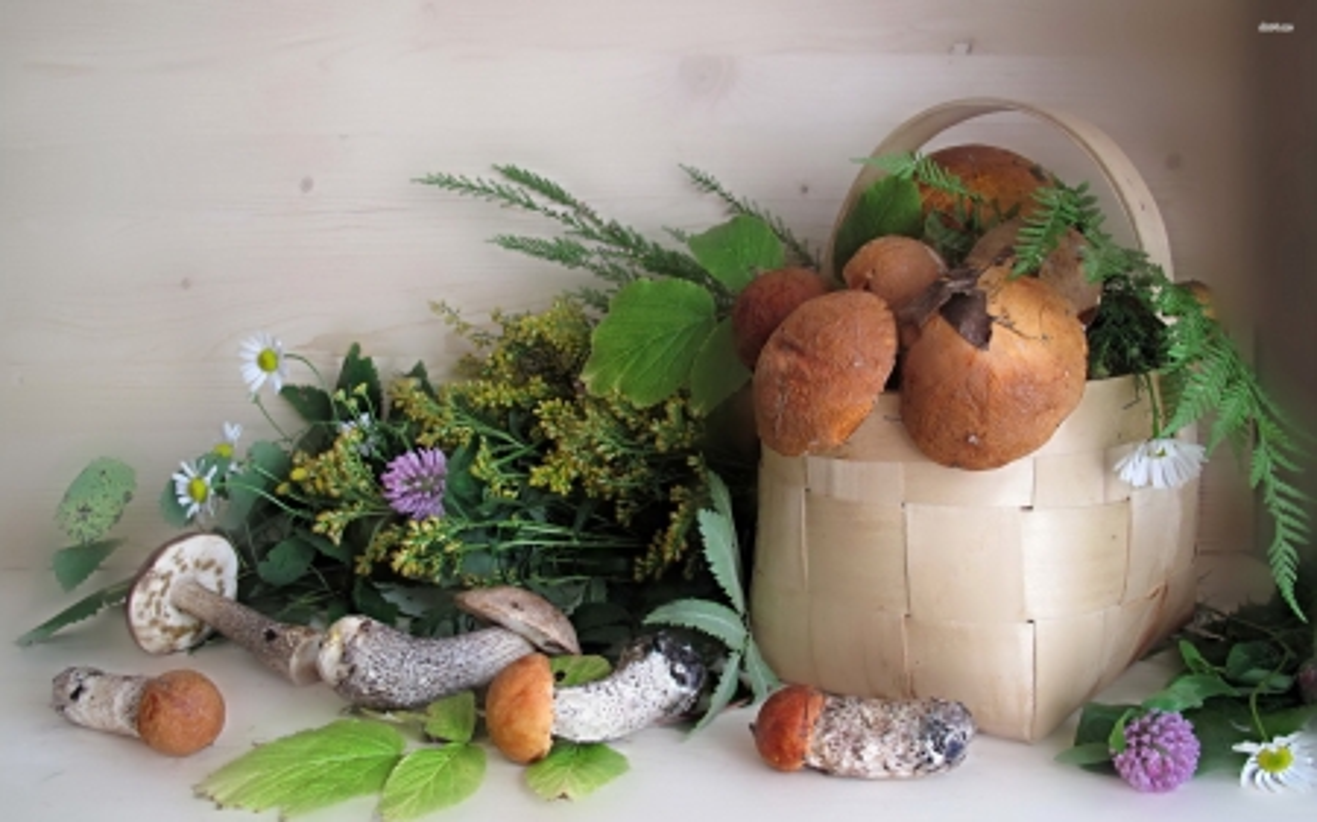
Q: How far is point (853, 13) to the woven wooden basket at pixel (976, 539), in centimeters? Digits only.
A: 31.7
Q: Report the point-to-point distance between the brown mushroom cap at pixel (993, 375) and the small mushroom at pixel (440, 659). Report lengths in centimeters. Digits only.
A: 24.6
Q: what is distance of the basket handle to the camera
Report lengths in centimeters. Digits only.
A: 75.6
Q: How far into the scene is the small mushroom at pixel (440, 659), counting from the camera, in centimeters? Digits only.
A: 74.6
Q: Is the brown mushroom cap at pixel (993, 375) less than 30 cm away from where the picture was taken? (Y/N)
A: N
